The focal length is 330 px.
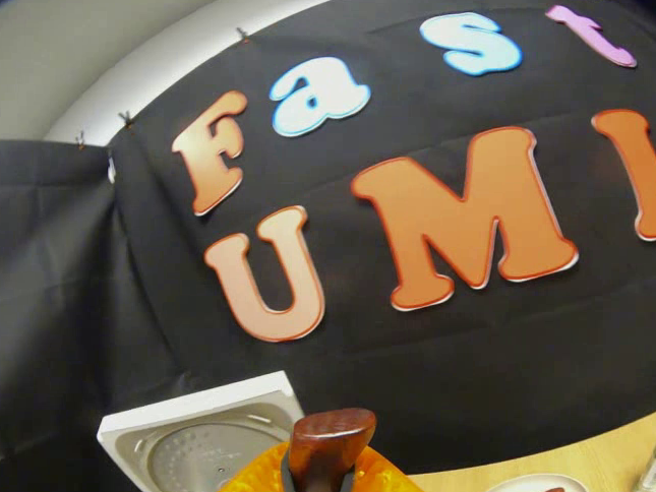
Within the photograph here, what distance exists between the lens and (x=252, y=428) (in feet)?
0.773

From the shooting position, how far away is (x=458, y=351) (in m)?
0.526

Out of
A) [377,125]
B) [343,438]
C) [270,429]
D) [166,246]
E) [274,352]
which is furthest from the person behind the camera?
[166,246]

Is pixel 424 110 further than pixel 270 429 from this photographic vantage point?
Yes

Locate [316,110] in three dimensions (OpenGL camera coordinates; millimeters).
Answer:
(-20, 321, -622)

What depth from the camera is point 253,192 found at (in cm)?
68.9

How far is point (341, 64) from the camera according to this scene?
1.952 ft

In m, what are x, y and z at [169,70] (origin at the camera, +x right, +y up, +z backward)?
(-0.493, 0.676, -0.824)

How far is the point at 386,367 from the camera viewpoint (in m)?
0.581

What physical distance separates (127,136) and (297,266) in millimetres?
795

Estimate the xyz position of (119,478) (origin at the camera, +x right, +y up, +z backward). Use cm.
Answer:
(-50.2, -60.0, -45.7)

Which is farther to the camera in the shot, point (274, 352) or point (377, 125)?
point (274, 352)

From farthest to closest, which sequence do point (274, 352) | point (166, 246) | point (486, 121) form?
point (166, 246) > point (274, 352) > point (486, 121)

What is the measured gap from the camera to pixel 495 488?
13.42 inches

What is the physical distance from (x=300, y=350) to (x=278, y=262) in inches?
8.53

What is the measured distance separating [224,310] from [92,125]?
953mm

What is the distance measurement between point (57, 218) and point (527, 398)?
1.246m

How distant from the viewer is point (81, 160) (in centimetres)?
82.6

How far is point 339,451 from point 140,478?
277 mm

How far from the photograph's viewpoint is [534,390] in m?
0.460

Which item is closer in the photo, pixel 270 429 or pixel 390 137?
pixel 270 429

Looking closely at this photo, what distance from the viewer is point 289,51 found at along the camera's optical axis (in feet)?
2.115

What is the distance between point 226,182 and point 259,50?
0.414 metres
